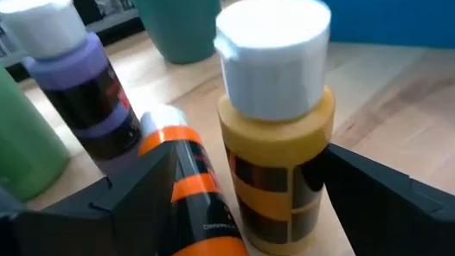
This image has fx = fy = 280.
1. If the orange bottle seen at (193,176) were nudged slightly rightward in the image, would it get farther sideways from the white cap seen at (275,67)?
no
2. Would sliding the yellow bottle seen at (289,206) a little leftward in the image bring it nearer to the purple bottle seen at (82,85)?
yes
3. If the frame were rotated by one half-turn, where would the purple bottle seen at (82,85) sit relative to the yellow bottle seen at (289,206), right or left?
right
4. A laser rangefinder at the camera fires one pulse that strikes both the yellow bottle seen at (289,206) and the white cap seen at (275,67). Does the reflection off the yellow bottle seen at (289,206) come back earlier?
no
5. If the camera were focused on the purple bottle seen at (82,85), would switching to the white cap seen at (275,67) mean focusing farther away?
no
